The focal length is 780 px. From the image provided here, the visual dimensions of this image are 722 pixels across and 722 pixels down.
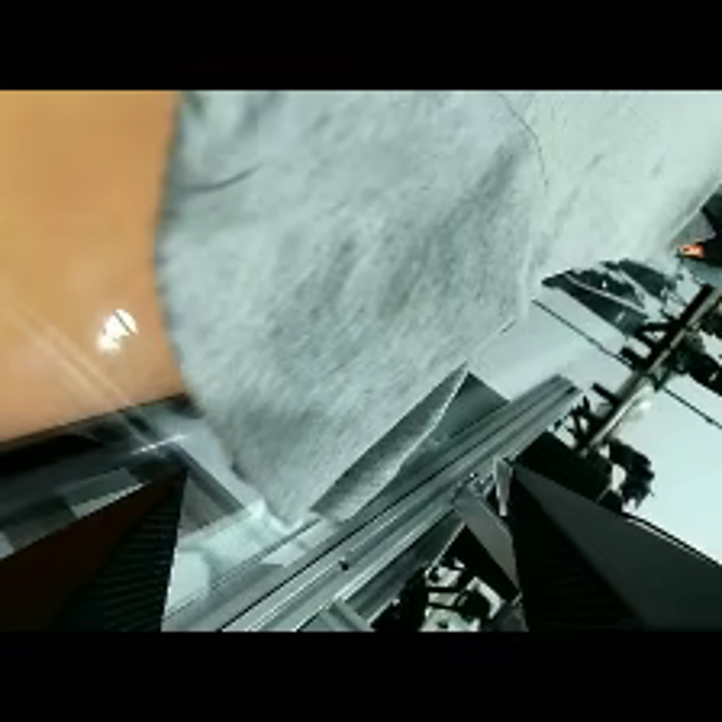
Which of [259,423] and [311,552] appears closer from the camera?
[259,423]

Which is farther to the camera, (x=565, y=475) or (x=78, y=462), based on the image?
(x=565, y=475)

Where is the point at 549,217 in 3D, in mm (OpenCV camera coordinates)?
(91, -67, 332)

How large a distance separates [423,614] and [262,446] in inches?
17.92

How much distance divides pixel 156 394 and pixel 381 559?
0.248m

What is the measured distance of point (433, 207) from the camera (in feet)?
0.798

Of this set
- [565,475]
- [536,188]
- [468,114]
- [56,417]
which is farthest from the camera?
[565,475]

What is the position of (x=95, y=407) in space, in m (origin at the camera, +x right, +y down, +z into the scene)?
(-0.055, 0.008, 0.177)

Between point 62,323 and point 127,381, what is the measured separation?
3.1cm

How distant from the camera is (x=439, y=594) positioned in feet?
2.171

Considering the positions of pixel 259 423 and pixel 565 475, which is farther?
pixel 565 475

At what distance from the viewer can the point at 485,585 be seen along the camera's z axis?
69.1 cm

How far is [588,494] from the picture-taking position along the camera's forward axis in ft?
2.037

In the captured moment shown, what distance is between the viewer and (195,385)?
0.198m

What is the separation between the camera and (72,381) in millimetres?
163

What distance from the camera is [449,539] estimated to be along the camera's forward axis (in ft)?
2.149

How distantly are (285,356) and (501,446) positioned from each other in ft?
1.237

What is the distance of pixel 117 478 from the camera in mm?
202

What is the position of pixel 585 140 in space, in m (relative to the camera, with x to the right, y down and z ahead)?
(0.101, -0.095, 0.314)

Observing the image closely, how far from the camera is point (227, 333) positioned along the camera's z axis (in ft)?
0.646

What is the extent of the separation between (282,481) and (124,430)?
0.248ft

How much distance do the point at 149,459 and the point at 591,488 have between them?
496 millimetres

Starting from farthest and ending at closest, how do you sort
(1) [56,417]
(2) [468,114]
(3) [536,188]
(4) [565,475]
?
(4) [565,475]
(3) [536,188]
(2) [468,114]
(1) [56,417]
